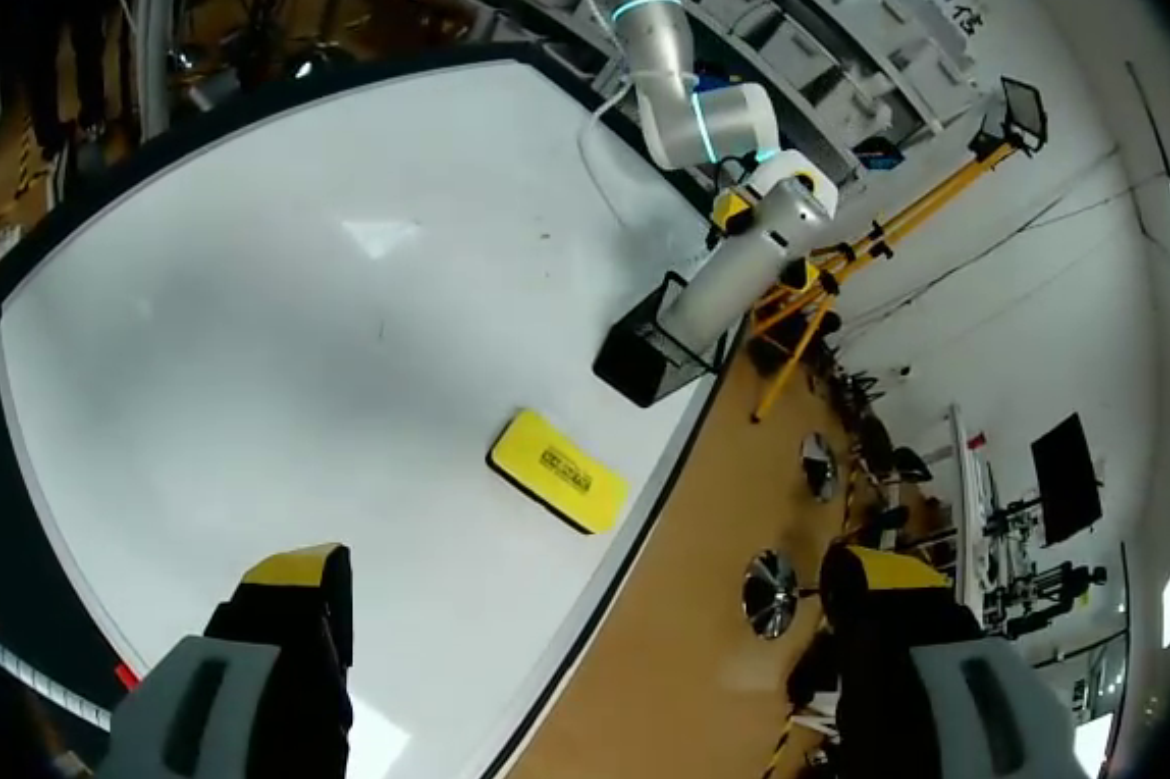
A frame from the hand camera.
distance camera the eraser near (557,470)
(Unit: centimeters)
Close to 32.3 cm.
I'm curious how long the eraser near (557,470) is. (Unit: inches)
It's 4.4 in long.
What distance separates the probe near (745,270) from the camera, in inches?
11.5 in, roughly.
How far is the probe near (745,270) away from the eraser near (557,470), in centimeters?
Around 20.5 cm.
